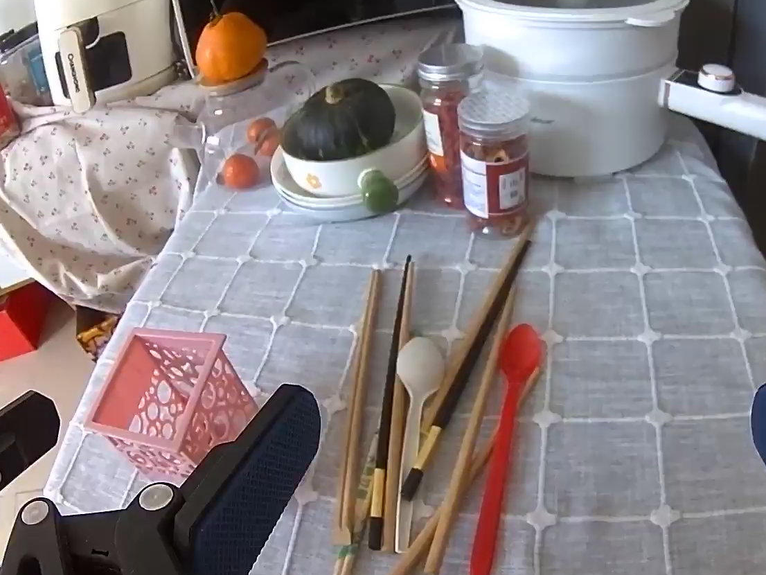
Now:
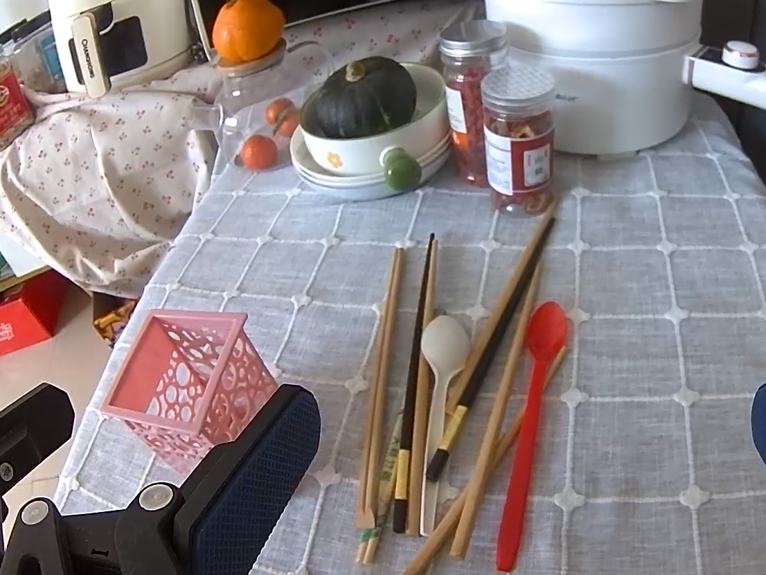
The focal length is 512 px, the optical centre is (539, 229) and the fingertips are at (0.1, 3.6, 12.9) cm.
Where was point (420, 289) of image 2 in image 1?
[397, 311]
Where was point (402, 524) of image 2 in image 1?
[377, 541]
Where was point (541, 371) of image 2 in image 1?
[515, 392]
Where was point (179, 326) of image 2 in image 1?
[160, 345]
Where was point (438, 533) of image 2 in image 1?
[413, 550]
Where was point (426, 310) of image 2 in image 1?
[402, 331]
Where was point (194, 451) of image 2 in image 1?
[175, 468]
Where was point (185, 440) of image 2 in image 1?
[166, 457]
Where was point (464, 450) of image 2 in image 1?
[438, 469]
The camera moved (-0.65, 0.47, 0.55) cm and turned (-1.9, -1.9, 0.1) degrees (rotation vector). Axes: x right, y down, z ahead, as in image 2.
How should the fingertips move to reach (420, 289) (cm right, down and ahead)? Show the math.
In image 1: (397, 311)
Lens distortion: small
With the camera's turn undone = (397, 311) rotated by (1.9, 1.9, -0.1) degrees = (416, 293)
Disparity in x = 416 - 420 = -4 px, too small to triangulate
Estimated depth ≈ 37.7 cm
Right of the camera ≈ -9.0 cm
Down from the camera ≈ 4.5 cm
From the fingertips = (right, down, depth) - fingertips = (-9.0, 4.5, 37.7) - (0.1, 3.6, 12.9) = (-9.1, 0.9, 24.8) cm
Between the fingers? no
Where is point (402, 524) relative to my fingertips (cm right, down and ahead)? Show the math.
In image 1: (377, 541)
Lens distortion: too large to triangulate
Estimated depth ≈ 24.1 cm
Right of the camera ≈ -7.6 cm
Down from the camera ≈ 16.3 cm
From the fingertips = (right, down, depth) - fingertips = (-7.6, 16.3, 24.1) - (0.1, 3.6, 12.9) = (-7.7, 12.7, 11.2) cm
Between the fingers? no
